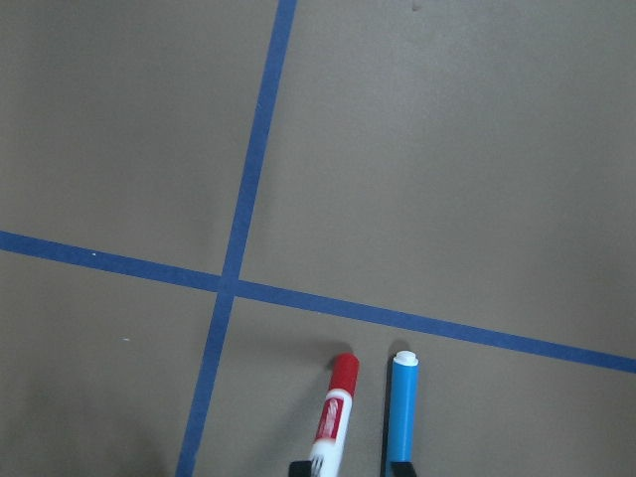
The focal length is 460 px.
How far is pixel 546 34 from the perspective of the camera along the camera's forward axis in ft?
0.96

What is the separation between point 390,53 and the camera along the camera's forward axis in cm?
27.7

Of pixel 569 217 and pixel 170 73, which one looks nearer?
pixel 170 73

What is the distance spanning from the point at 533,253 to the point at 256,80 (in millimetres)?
206

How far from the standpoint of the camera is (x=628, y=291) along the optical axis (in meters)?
0.32

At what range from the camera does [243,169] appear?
267mm

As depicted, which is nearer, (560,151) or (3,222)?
(3,222)

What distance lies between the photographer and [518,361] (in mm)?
306

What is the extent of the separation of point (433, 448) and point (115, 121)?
0.28 meters

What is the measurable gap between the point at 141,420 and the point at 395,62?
259 millimetres

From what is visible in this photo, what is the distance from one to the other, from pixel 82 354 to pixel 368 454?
0.597 ft

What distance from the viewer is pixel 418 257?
289 millimetres

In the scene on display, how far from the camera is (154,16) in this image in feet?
0.83

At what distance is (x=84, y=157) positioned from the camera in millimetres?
252

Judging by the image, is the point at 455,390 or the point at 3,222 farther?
the point at 455,390

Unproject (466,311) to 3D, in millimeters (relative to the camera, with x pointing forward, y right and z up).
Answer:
(298, 96, -46)

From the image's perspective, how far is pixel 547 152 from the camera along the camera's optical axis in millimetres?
299

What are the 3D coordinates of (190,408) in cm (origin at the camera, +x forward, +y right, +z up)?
(27.1, -7.5, -9.9)

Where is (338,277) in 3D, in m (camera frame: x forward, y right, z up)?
(0.281, 0.012, -0.023)

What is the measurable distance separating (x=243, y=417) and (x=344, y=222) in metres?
0.13

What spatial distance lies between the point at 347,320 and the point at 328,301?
17 mm
